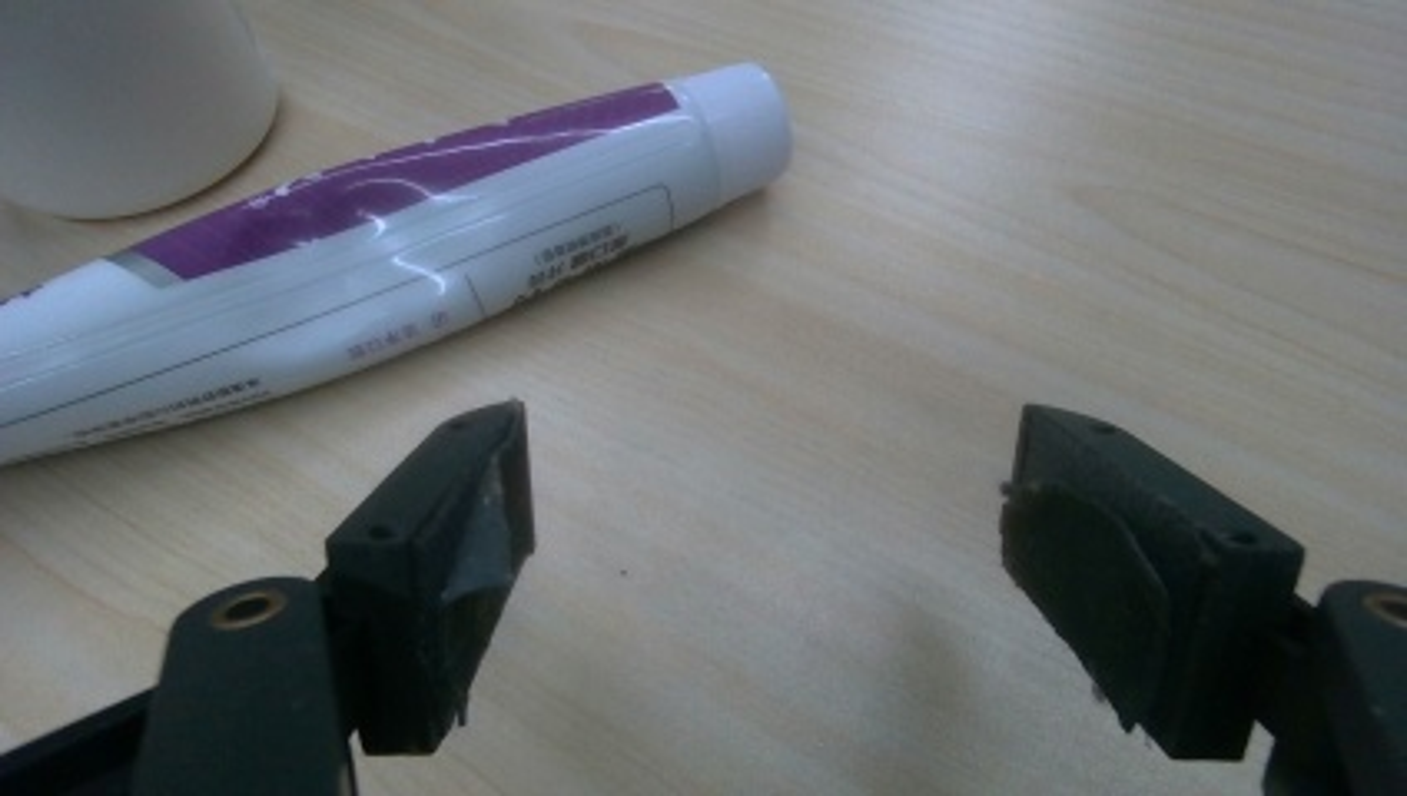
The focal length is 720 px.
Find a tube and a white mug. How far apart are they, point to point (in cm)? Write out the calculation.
Tube: pixel (393, 247), depth ≈ 13.6 cm
White mug: pixel (137, 91), depth ≈ 15.4 cm
Offset in the image plane ≈ 7.4 cm
Depth offset = 15.4 − 13.6 = 1.8 cm
Distance = √(offset in the image plane² + depth offset²) = √(7.4² + 1.8²) = 7.6 cm
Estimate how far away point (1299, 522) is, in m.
0.132
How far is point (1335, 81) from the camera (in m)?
0.197
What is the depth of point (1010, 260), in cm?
16.5
